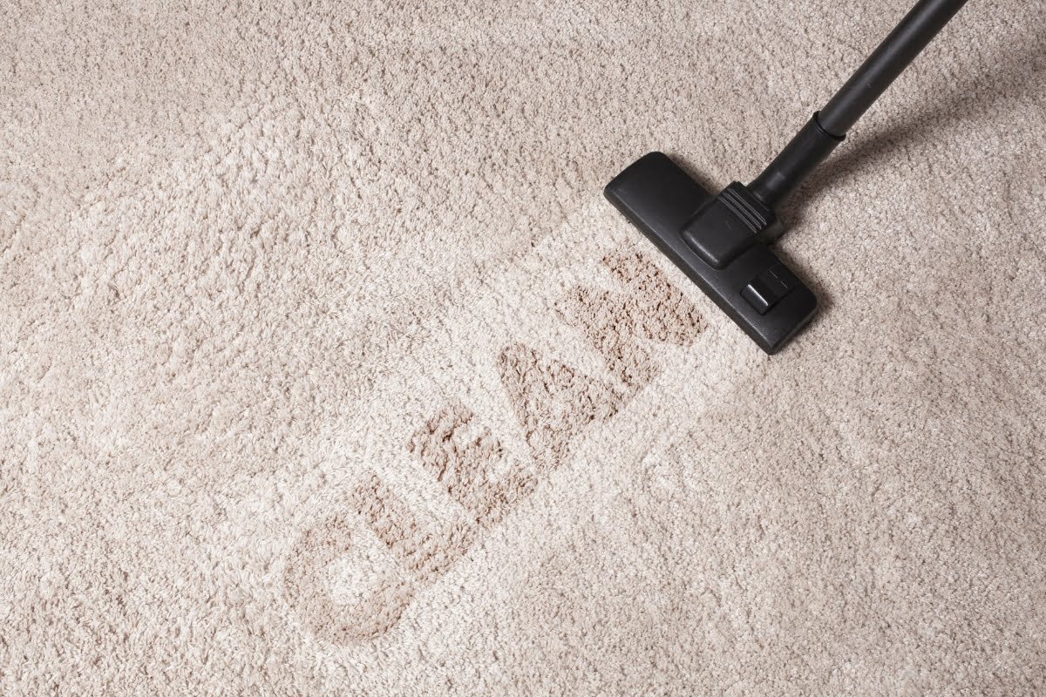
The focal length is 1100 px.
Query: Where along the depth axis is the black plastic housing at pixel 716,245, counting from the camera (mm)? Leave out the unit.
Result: 1201
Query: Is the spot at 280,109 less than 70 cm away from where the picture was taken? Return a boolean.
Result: false
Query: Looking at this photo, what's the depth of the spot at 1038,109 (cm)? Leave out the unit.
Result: 134.2
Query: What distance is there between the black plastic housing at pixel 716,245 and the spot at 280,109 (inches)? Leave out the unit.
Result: 21.2
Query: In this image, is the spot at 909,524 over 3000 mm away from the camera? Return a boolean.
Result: false
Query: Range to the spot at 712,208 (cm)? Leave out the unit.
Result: 121.6
